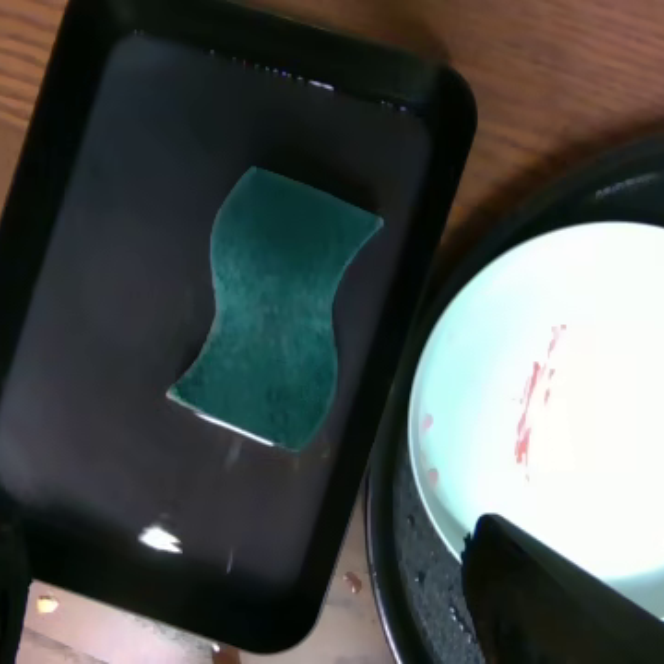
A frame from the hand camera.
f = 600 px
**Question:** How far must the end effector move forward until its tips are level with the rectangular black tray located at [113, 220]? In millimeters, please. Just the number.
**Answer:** 225

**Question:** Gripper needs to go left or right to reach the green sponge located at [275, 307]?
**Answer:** right

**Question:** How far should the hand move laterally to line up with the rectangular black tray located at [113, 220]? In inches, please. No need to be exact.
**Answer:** 3 left

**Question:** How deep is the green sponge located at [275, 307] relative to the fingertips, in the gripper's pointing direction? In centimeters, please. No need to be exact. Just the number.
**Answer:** 18

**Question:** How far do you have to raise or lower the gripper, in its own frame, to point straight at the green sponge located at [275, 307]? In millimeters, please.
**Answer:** 36 down

